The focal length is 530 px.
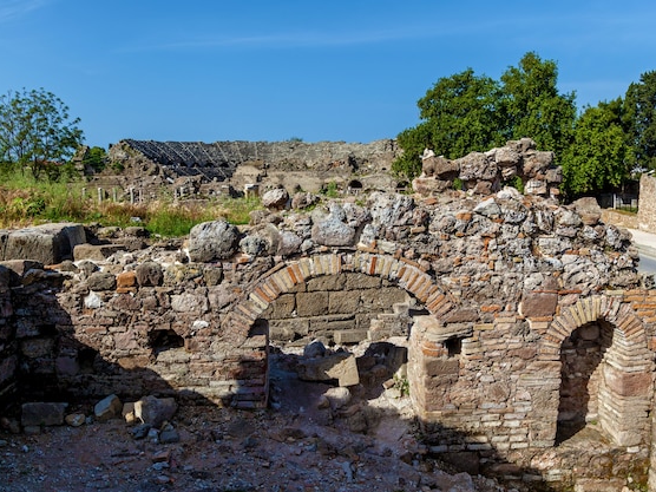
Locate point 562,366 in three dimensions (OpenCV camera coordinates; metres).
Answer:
(3.05, 1.57, 6.94)

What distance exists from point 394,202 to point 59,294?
155 inches

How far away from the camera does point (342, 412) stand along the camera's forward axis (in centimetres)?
681

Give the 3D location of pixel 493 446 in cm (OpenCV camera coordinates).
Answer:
(207, 251, 665)

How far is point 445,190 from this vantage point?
7.35m

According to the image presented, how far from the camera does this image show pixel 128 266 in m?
6.03

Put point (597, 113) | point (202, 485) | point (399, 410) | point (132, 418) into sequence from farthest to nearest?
point (597, 113) > point (399, 410) > point (132, 418) > point (202, 485)

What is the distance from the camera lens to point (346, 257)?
19.9 ft

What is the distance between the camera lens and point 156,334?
6149 mm

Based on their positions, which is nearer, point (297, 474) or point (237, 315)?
point (297, 474)

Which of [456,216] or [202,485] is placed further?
[456,216]

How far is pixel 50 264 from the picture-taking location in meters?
6.15

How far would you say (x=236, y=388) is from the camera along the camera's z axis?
6.19 metres

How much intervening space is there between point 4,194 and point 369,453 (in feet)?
24.7

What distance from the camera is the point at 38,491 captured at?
4375 mm

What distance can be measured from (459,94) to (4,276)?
91.6ft

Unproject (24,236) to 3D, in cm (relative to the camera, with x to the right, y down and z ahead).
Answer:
(-355, -11, 612)

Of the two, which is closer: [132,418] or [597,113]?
[132,418]

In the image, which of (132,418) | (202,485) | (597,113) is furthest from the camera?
(597,113)

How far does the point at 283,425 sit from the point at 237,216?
12.3 feet

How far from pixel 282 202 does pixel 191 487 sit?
136 inches

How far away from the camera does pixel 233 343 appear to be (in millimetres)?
6118

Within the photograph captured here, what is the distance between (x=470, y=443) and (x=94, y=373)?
4.60 m
